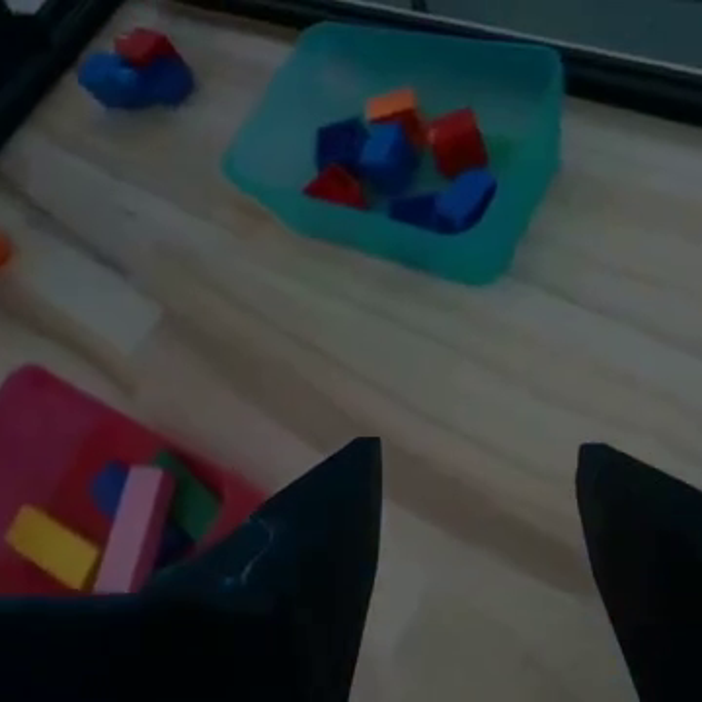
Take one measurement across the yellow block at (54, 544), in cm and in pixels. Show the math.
True size ~ 2.6 cm
Edge pixels: (40, 567), (65, 527)
Size in pixels = sqrt((65 - 40)**2 + (567 - 527)**2) = 47 px
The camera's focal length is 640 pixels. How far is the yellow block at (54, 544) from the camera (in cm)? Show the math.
Depth = focal length * true size / size in pixels = 640 * 2.6 / 47 = 35.4 cm
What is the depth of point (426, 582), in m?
0.317
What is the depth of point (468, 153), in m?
0.390
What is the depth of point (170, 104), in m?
0.533
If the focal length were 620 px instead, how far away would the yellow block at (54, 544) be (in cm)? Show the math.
Depth = focal length * true size / size in pixels = 620 * 2.6 / 47 = 34.3 cm
